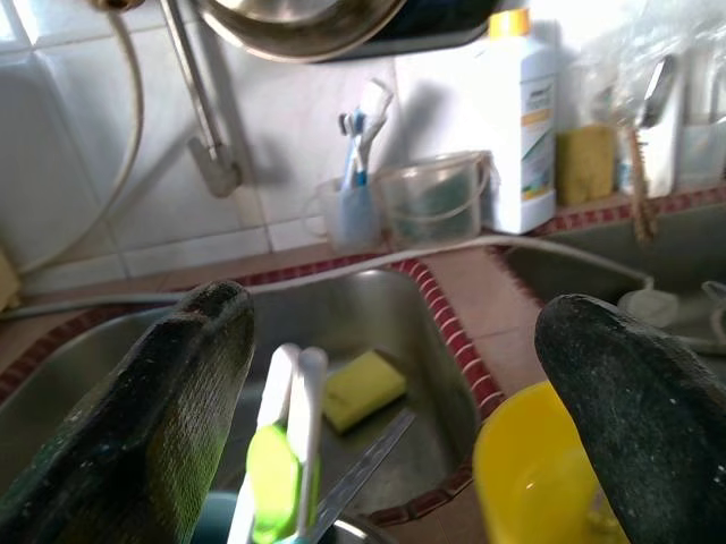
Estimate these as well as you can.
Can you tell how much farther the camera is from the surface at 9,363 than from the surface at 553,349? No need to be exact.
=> 13 inches.
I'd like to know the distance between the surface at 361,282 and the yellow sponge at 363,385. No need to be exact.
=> 5 inches.
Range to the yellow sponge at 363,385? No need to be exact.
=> 20 inches.
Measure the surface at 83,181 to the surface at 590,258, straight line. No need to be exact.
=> 24 inches.
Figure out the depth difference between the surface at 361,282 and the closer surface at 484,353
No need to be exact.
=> 7 inches.
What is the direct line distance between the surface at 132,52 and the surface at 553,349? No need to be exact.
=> 17 inches.
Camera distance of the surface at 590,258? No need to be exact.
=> 21 inches.
